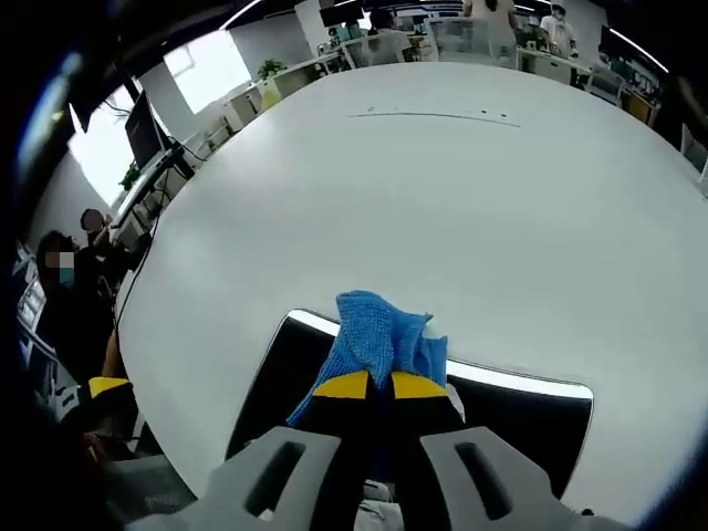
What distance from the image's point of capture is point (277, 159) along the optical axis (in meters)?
0.34

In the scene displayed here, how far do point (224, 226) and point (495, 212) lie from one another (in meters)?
0.33

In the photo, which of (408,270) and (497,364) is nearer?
(497,364)

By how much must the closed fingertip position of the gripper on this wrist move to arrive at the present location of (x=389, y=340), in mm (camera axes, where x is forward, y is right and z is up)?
(-18, 1, 21)

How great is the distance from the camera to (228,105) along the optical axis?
2.89 meters

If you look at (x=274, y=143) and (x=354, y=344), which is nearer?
(x=354, y=344)

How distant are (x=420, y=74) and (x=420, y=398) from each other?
77.3 cm

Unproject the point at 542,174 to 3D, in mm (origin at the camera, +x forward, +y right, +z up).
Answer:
(192, 202, 108)

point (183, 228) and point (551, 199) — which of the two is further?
point (183, 228)

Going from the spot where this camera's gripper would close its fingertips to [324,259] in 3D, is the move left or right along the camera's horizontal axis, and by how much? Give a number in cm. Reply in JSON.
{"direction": "left", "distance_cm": 4.6}

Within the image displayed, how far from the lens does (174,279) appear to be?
0.25m

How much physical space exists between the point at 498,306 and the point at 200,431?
10.65 inches

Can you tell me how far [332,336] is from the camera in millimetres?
153

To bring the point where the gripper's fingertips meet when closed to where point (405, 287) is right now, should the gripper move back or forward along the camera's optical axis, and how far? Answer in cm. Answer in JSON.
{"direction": "forward", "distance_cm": 3.7}

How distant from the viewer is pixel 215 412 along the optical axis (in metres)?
0.14

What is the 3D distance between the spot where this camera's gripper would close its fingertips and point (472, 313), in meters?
0.07

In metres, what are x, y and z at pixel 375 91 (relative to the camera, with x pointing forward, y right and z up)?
(0.451, 0.024, 0.438)

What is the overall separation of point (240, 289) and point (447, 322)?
18.7 centimetres

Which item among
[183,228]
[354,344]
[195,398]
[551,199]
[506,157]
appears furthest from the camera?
[183,228]

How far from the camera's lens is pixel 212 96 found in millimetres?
2705

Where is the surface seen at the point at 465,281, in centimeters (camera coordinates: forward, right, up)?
(15.5, 7.1, -0.9)

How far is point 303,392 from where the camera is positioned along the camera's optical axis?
13.7cm

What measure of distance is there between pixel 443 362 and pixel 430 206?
0.14 metres

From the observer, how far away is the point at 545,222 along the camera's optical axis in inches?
6.33

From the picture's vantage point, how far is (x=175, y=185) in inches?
84.97

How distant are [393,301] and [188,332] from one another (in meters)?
0.22

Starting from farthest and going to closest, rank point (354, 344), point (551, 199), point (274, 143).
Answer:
point (274, 143), point (551, 199), point (354, 344)
